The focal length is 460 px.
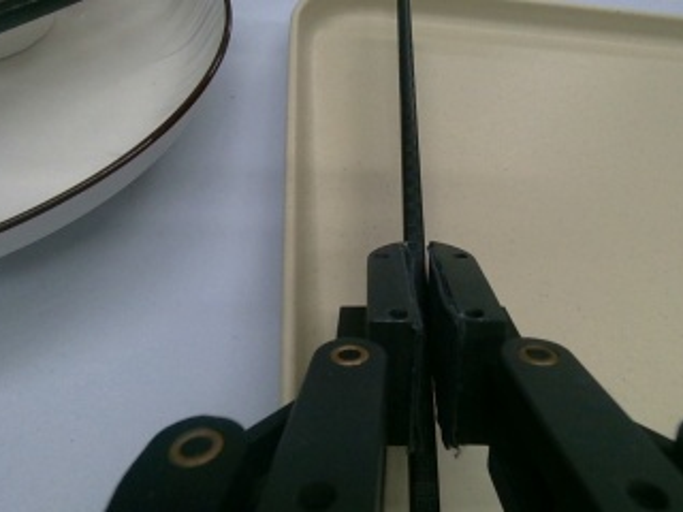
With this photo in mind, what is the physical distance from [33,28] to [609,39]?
0.754 ft

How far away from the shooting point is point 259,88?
0.547 ft

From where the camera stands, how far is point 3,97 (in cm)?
14.4

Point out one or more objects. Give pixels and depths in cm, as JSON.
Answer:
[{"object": "chopstick", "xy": [408, 129], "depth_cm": 12.4}]

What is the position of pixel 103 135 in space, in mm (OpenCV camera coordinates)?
(-69, -35, 139)

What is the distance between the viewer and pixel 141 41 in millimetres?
161

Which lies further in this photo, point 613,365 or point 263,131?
point 263,131

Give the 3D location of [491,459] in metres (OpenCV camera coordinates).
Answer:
(0.025, 0.034, 0.075)

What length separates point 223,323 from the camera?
0.116 m

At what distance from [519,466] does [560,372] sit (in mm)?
14

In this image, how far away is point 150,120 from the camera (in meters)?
0.140

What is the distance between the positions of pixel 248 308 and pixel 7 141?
0.278 feet

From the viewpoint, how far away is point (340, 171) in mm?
145

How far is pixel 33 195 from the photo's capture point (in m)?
0.124

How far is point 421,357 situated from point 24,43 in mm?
151

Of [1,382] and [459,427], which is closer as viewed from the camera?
[459,427]

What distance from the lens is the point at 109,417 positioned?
10.2 centimetres

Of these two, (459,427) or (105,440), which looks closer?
(459,427)
